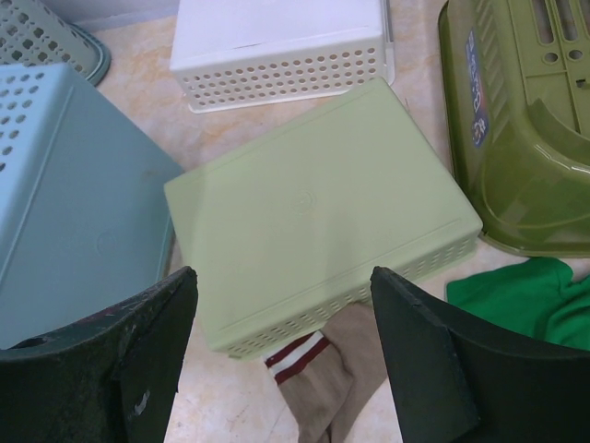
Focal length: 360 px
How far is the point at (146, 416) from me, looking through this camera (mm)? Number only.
95
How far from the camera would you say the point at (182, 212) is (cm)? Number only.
37.9
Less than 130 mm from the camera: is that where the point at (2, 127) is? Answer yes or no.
No.
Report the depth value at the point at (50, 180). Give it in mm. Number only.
286
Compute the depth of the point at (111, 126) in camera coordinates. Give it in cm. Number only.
35.3
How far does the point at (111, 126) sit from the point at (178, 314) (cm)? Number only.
29.9
